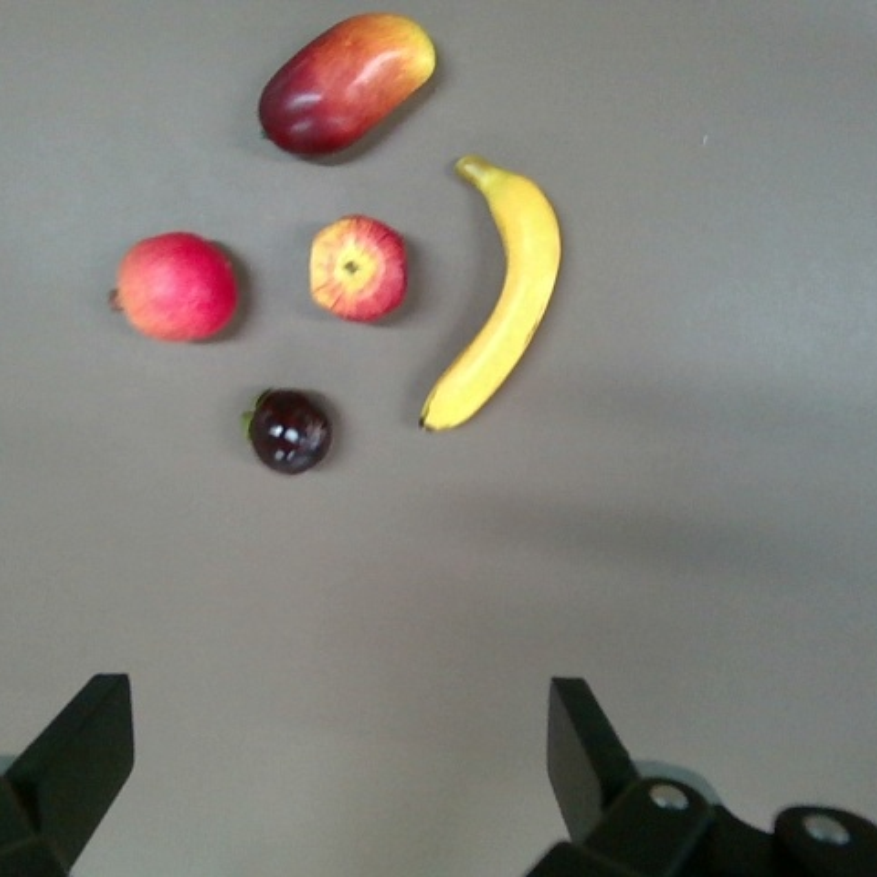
### To back off from the banana, should the gripper slide right or left?
left

### So the gripper's too close to the apple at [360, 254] — which way should it move in the image, up or down?
down

### Taking the apple as the fixed target, in which direction, right or left, must the banana travel within the frame?
left

